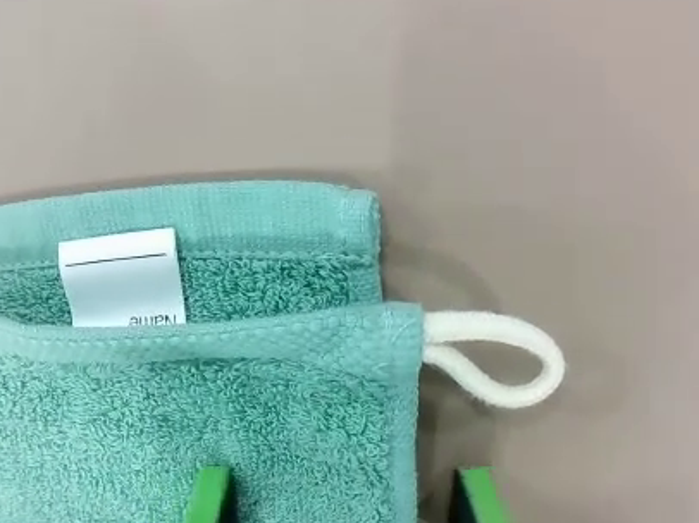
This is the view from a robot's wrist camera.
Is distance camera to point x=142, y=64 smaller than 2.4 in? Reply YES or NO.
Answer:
NO
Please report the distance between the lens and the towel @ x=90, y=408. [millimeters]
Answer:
144 mm
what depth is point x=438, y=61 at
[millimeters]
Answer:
127 mm
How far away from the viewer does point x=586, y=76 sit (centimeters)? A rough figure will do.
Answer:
12 cm
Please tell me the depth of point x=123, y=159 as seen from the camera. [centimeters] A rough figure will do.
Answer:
14 cm
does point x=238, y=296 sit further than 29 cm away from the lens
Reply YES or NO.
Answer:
NO
